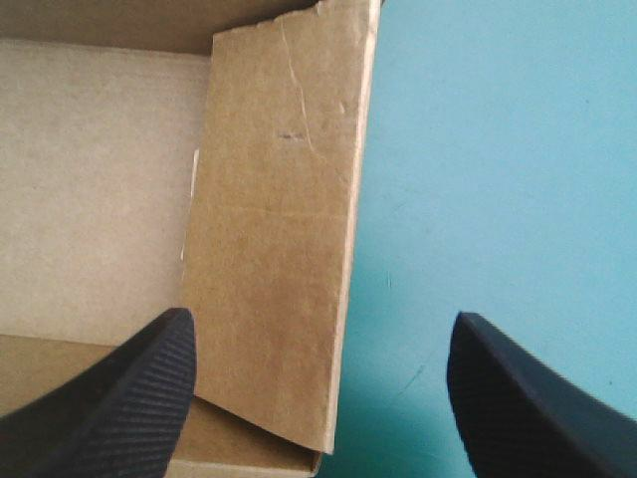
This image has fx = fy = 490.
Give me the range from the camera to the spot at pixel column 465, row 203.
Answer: 288 mm, roughly.
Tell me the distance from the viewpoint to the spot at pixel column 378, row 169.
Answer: Around 292 mm.
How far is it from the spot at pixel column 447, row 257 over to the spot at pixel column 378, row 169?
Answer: About 65 mm apart.
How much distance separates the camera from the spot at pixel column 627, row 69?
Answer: Estimated at 290 mm.
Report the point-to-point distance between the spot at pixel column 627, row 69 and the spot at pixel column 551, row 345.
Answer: Close to 166 mm.
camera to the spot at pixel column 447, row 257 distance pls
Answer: It's roughly 286 mm from the lens.
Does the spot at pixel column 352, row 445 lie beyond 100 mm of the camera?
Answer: Yes
